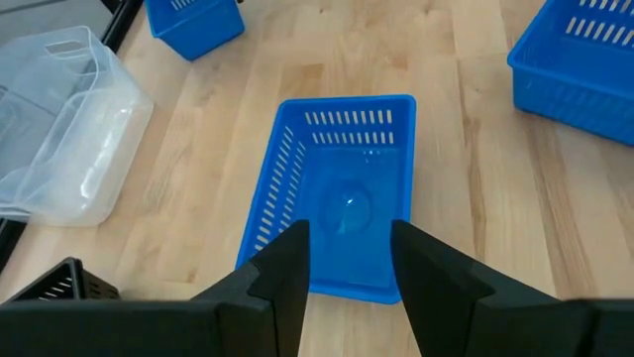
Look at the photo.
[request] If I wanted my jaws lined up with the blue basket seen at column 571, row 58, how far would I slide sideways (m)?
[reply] right by 0.211
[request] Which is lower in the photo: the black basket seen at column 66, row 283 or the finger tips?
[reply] The black basket seen at column 66, row 283
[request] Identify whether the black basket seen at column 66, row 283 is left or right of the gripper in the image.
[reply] left
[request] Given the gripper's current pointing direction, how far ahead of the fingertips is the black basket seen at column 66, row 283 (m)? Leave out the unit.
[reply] 0.125
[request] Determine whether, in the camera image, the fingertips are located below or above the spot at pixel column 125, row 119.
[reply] Below
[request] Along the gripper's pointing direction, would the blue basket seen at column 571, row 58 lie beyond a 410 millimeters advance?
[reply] No
